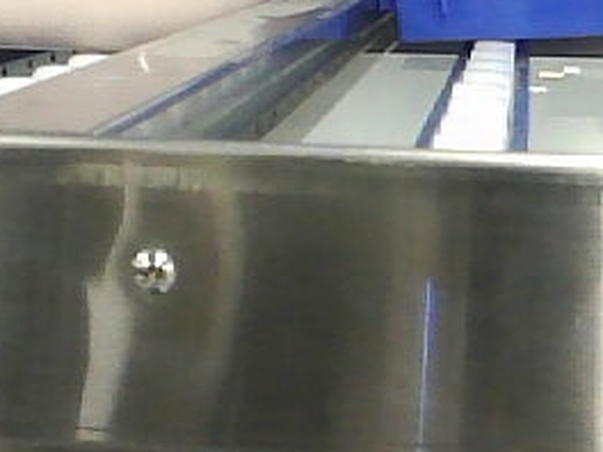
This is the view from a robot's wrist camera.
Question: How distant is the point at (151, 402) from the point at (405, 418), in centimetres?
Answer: 5.2 centimetres

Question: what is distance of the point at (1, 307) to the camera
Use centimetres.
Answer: 23.8 centimetres

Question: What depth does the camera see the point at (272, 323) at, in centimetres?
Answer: 22.8 centimetres

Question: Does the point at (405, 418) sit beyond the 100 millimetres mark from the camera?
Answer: yes

